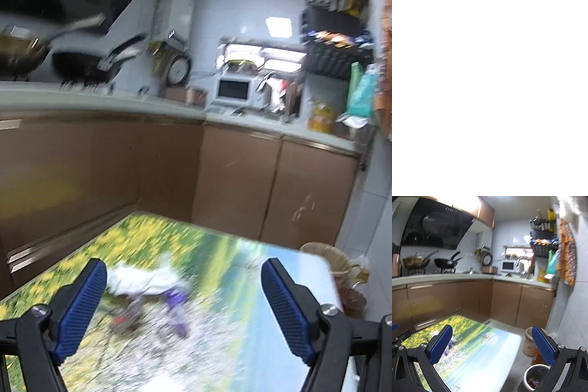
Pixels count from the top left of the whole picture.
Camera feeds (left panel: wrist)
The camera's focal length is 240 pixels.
Operator: How far away from the viewer does the small red scrap @ [119, 321] sit? Answer in a sentence.
Robot: The distance between the lens and the small red scrap @ [119, 321] is 33 centimeters.
Operator: Say which is more distant from the camera: pixel [249, 210] or the purple wrapper @ [175, 300]. Answer in a sentence.
Robot: Of pixel [249, 210] and the purple wrapper @ [175, 300], the more remote from the camera is pixel [249, 210].
Operator: So how far away from us is the table @ [227, 364] in this picture? Answer in a sentence.
Robot: Looking through the camera, the table @ [227, 364] is about 28 centimeters away.
Operator: If you stretched a string from pixel [120, 200] straight to the table @ [227, 364], how long would it be? Answer in a sentence.
Robot: From pixel [120, 200] to the table @ [227, 364] it is 66 centimeters.
Operator: Could you estimate how far the crumpled white tissue @ [140, 278] is from the camera? Answer in a sentence.
Robot: Measured from the camera, the crumpled white tissue @ [140, 278] is 39 centimeters away.
Operator: Based on this photo, what's the distance between the crumpled white tissue @ [140, 278] and the small red scrap @ [119, 321]? Answer in a sentence.
Robot: The crumpled white tissue @ [140, 278] and the small red scrap @ [119, 321] sit about 8 centimeters from each other.
